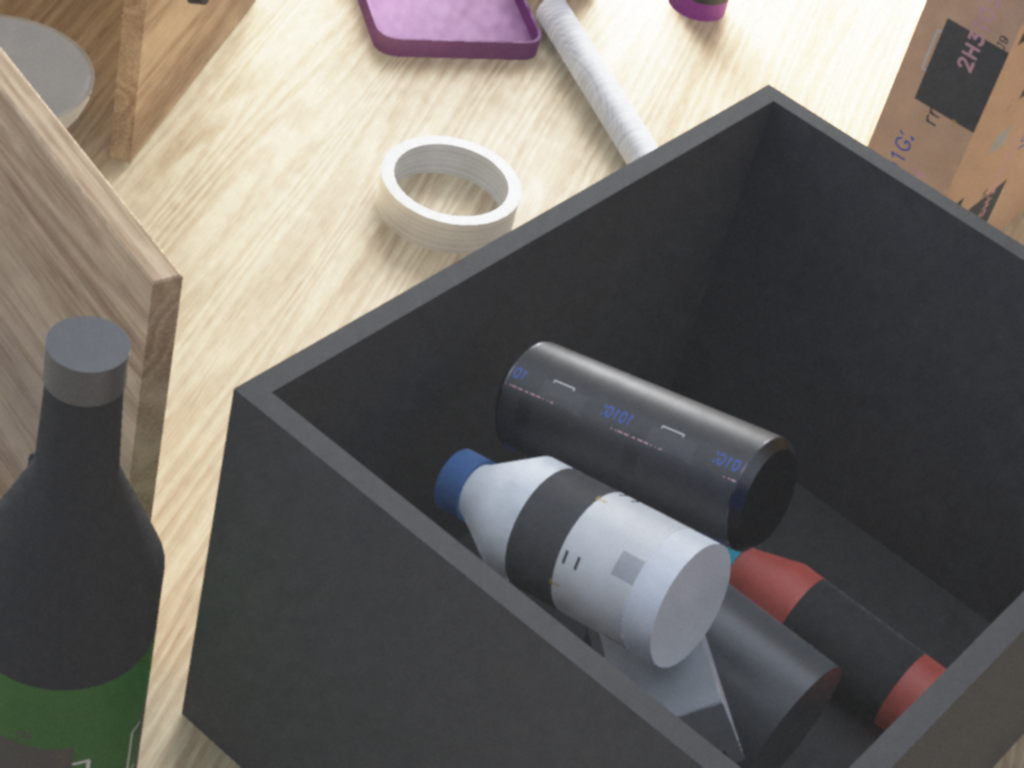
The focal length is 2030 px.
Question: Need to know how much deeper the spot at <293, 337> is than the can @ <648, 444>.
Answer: 0.330m

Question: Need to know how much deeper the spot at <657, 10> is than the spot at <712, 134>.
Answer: 0.508m

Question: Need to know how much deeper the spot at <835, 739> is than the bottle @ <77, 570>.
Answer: 0.292m

